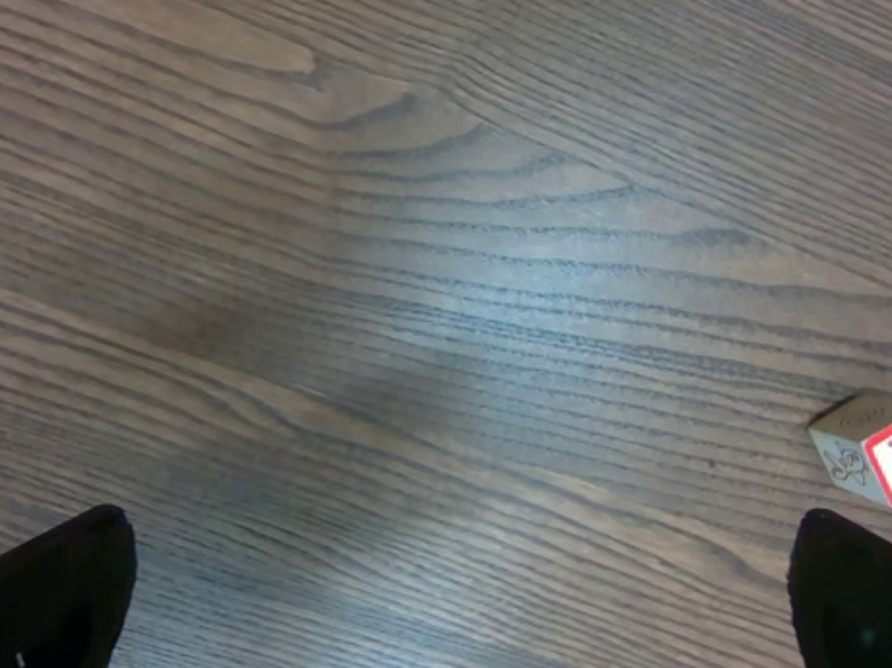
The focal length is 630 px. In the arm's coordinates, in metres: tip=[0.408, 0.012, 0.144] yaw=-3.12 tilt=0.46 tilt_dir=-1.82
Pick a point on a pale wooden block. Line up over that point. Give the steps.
Pale wooden block: pixel (875, 435)
Going straight down, the gripper lands at: (398, 403)
Offset right in the picture ≈ 0.178 m
Offset up in the picture ≈ -0.010 m
Picture right, in the arm's axes = (cos(yaw), sin(yaw)) = (cos(-3.12), sin(-3.12)) = (-1.000, -0.022)
Picture up, in the arm's axes = (-sin(yaw), cos(yaw)) = (0.022, -1.000)
Move = offset right × picture right + offset up × picture up = 0.178 × (-1.000, -0.022) + (-0.010) × (0.022, -1.000) = (-0.178, 0.006) m
Goal = tip + move = (0.408, 0.012) + (-0.178, 0.006) = (0.230, 0.018) m
Length of the move = √((-0.178)² + 0.006²) = 0.178 m
Lined up before moving (within 0.02 m)? 0.178 ≥ 0.02, so no
